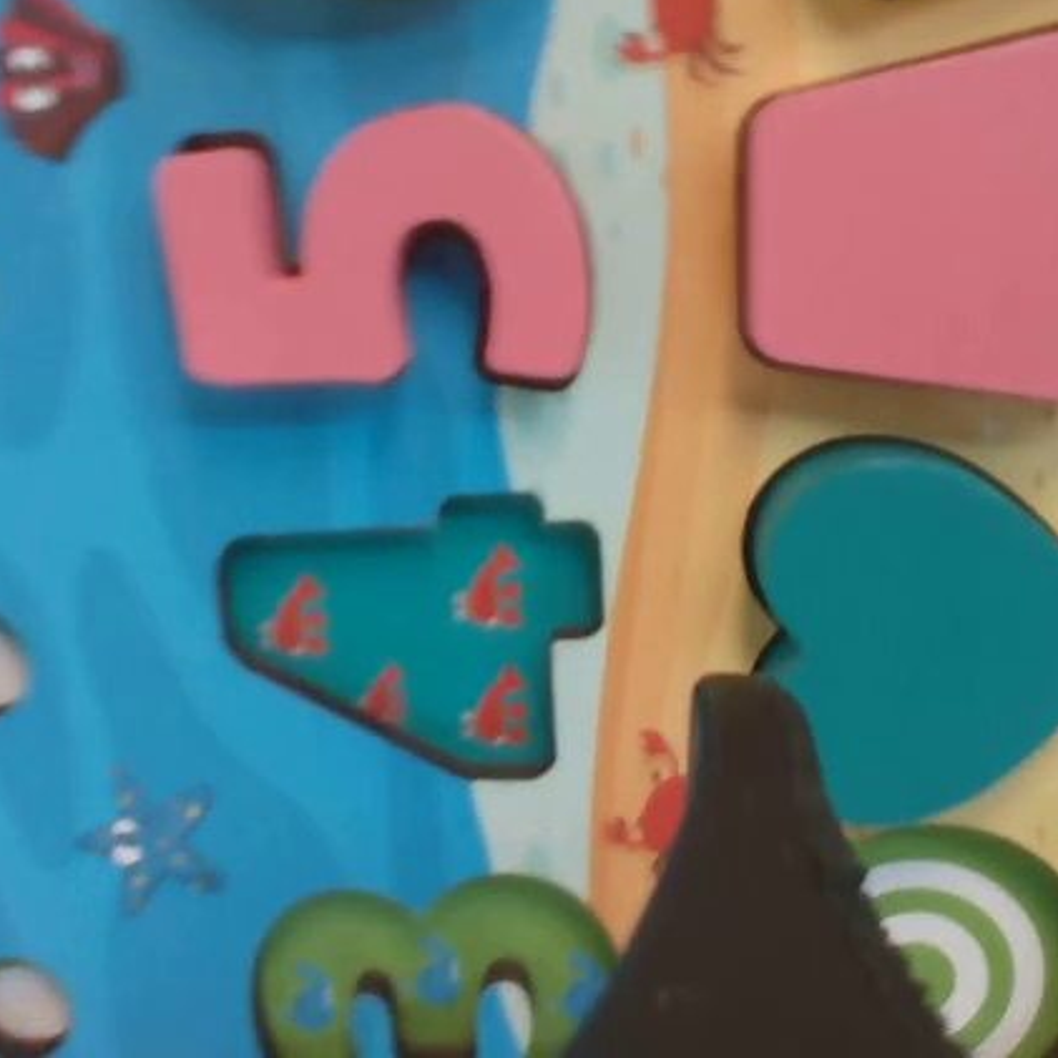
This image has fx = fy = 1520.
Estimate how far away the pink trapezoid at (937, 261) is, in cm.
12.9
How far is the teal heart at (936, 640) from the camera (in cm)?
14.2
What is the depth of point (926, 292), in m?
0.134
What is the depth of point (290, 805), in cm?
15.4
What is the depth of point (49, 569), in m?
0.150
